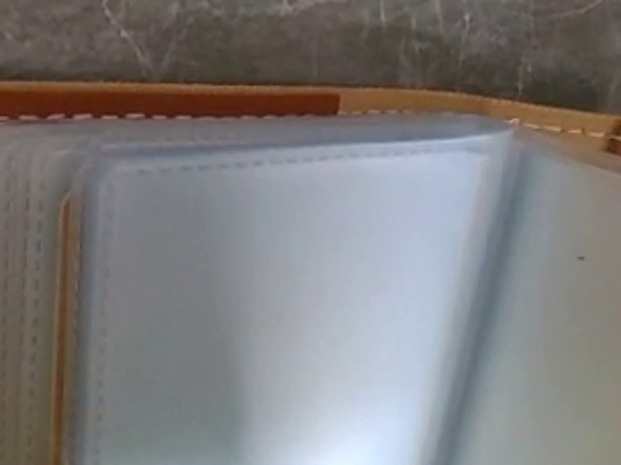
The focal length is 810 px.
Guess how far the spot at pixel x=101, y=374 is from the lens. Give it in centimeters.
Depth: 8 cm.
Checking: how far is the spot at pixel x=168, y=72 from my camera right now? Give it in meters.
The depth is 0.09 m.
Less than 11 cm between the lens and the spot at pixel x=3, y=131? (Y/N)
Y
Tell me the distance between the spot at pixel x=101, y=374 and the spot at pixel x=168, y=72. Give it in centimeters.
4 cm or so.
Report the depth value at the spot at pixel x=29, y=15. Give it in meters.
0.08 m, roughly.
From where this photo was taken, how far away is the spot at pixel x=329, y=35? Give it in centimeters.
10 cm.
